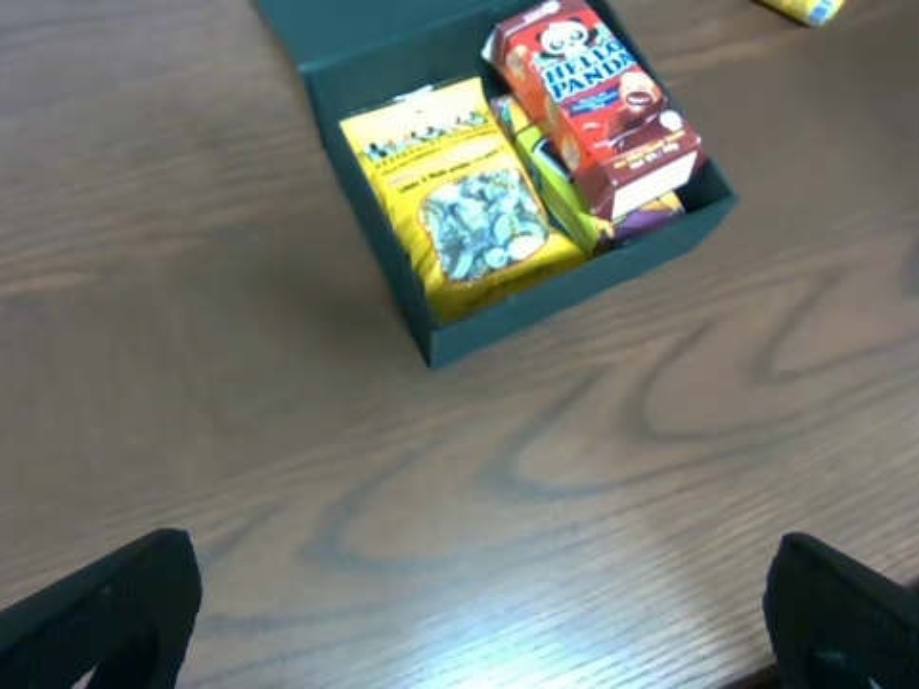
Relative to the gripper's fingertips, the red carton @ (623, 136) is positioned 8.1 cm to the right, 2.4 cm up and 29.4 cm forward.
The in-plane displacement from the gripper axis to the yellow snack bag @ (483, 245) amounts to 0.3 cm to the right and 4.3 cm down.
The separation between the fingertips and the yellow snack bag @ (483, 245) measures 31.0 cm.
